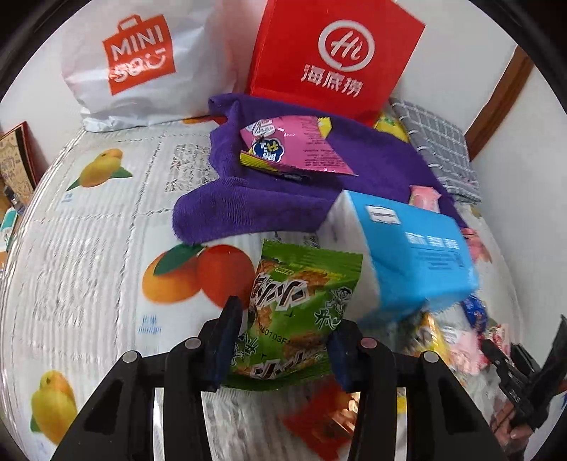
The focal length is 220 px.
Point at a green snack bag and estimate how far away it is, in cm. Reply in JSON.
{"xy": [301, 312], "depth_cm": 8.1}
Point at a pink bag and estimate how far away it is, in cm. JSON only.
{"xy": [298, 149], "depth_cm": 17.2}
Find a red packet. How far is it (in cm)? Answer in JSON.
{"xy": [319, 422], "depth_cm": 10.6}
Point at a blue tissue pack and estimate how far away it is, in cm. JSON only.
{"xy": [411, 255], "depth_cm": 12.4}
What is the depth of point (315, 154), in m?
0.172
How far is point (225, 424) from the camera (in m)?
0.095
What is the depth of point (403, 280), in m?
0.114
